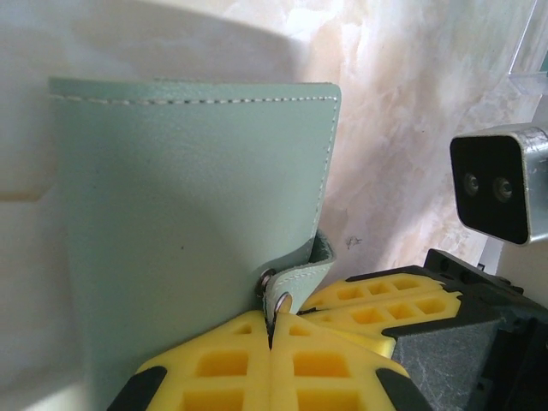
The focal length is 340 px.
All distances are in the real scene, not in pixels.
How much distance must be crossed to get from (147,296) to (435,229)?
26.1cm

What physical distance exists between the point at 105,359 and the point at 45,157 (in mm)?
43

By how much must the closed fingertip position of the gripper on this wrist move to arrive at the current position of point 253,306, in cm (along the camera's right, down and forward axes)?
(-0.5, -0.7, 0.0)

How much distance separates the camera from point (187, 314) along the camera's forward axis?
0.078 metres

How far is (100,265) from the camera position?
6.3 cm

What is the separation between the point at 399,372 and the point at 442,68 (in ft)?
0.555

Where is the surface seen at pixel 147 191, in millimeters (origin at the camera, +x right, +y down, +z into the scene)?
(-22, -3, 62)

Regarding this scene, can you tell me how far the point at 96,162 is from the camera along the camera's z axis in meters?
0.056

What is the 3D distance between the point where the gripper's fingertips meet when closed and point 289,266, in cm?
1.9

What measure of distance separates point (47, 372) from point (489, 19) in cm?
27.0

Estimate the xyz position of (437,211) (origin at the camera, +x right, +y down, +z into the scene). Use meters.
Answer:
(0.133, 0.003, 0.263)

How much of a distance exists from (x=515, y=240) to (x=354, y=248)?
6.8 centimetres

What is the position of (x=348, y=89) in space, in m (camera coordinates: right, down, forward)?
(0.029, -0.043, 0.122)

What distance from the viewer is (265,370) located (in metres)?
0.062

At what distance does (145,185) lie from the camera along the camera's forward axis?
0.202ft

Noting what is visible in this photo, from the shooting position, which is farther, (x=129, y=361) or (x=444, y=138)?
(x=444, y=138)

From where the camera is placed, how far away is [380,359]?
6.6 centimetres

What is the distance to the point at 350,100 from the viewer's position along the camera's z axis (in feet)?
0.409

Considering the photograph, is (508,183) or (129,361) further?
(508,183)

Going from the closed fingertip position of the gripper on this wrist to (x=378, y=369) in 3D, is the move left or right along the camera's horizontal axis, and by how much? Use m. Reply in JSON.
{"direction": "right", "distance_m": 0.020}

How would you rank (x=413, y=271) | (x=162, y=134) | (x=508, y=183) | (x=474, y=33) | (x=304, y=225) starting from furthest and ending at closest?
(x=474, y=33), (x=413, y=271), (x=508, y=183), (x=304, y=225), (x=162, y=134)

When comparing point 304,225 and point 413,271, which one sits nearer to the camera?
point 304,225

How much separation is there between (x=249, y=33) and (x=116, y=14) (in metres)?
0.033

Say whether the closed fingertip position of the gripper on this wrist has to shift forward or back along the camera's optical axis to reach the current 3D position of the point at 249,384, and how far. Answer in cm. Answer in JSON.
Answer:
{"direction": "back", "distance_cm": 3.6}

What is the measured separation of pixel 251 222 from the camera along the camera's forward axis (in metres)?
0.082

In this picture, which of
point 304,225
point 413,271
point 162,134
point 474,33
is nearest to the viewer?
point 162,134

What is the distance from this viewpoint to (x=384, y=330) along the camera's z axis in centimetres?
10.8
